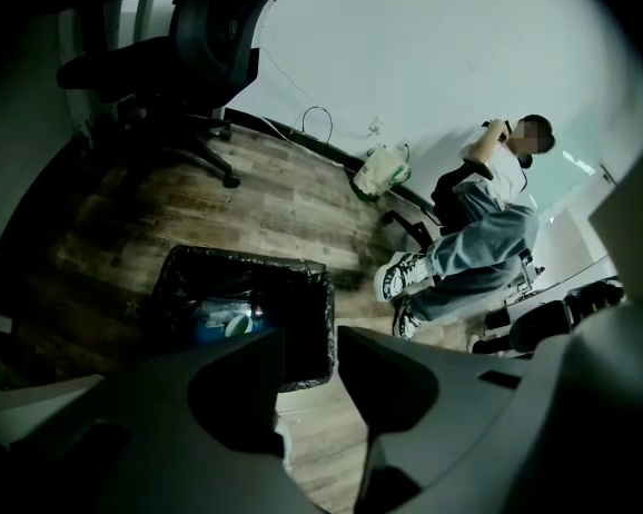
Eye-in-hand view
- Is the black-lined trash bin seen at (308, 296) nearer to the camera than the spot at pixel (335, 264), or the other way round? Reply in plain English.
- Comparing the spot at pixel (335, 264) with the black-lined trash bin seen at (308, 296), the nearer to the camera is the black-lined trash bin seen at (308, 296).
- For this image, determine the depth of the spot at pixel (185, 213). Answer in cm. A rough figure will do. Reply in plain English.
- The camera depth at the spot at pixel (185, 213) is 47cm.
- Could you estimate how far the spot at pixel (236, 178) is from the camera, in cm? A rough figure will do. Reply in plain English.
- The estimated depth of the spot at pixel (236, 178) from the camera is 57cm.
